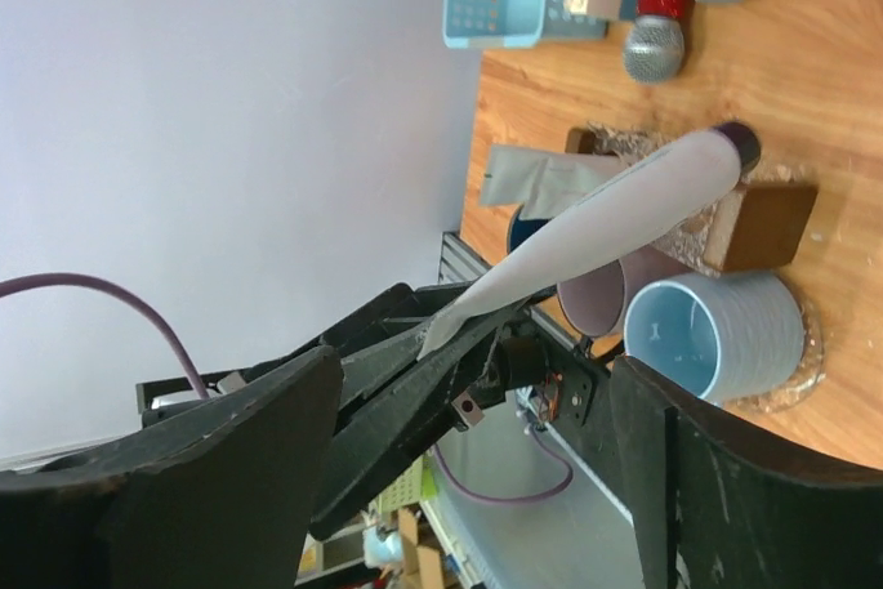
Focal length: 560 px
<question>Estimate the distance between the fingertips and the grey microphone near (655, 39). I need it in m.</question>
<answer>0.383</answer>
<question>The gripper needs to line up with the brown end block near (761, 215); what side-to-side move does that take (m)? Positive means right.</question>
<answer>0.179</answer>
<question>Along the line the hand is pointing, how far ahead of the fingertips does the brown end block near (761, 215) lie (m)?</question>
<answer>0.189</answer>
